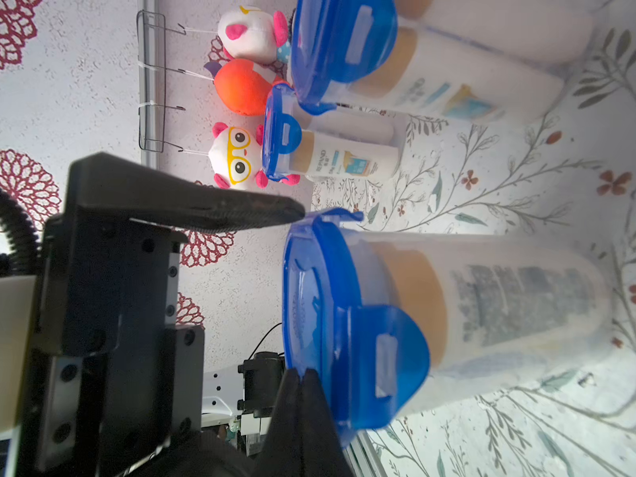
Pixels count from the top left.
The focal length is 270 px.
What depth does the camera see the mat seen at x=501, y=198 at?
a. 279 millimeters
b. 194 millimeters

b

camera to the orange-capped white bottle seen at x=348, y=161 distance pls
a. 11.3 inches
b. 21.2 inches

a

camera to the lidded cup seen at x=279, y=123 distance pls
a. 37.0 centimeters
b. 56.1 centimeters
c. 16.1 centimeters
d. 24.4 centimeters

d

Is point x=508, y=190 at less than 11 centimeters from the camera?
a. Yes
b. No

b

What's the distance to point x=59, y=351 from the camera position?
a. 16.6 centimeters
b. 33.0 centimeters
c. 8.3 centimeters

c

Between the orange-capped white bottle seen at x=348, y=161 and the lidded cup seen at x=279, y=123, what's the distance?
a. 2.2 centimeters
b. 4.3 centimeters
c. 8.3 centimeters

c

